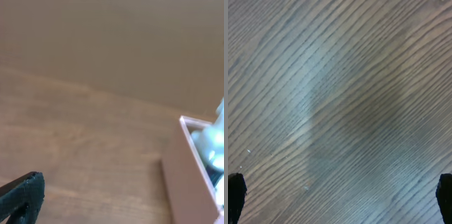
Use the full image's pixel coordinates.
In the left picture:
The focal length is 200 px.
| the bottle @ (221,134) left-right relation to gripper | right |
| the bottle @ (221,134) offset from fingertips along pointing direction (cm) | 17 |
